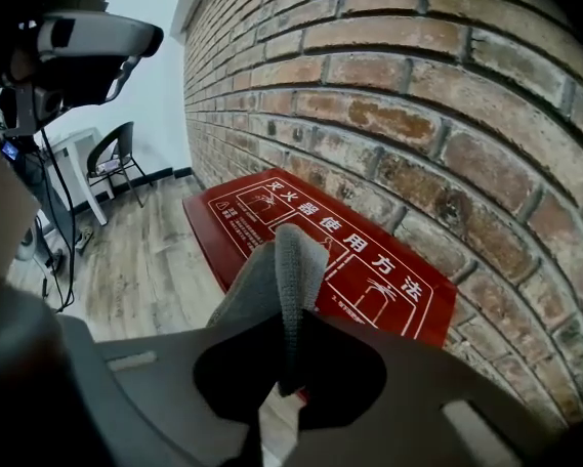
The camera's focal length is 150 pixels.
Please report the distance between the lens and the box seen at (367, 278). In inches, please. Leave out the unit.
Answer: 5.3
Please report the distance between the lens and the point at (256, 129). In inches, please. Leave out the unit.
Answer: 13.9
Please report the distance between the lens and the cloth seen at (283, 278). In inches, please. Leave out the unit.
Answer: 3.7
